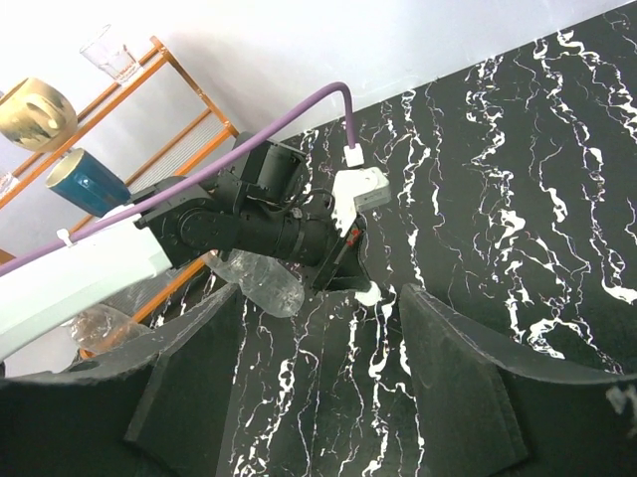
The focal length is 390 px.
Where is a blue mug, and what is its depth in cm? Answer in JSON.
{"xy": [81, 178], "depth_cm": 59.3}
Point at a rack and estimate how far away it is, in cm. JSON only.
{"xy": [177, 158], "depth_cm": 72.8}
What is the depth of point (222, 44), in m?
0.689
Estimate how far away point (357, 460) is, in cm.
41.3
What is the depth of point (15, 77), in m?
0.771
